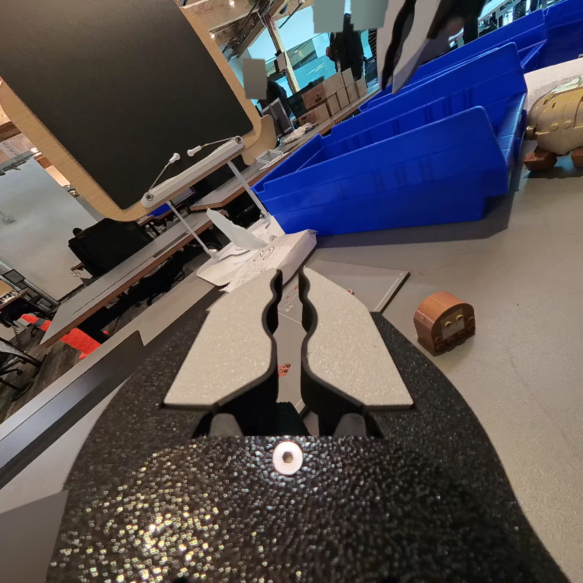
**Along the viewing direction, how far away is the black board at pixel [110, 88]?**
Approximately 38.4cm.

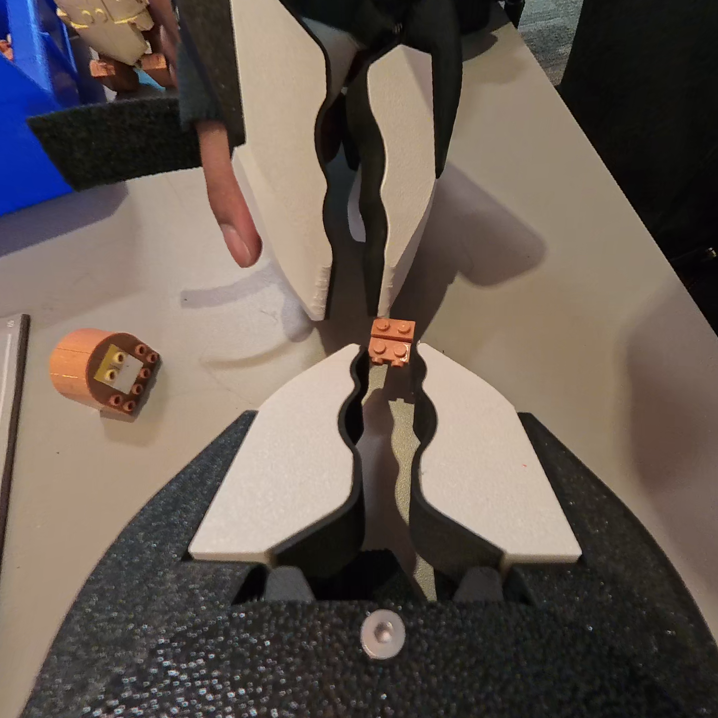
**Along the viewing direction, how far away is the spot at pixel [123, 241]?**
Approximately 22.5cm.

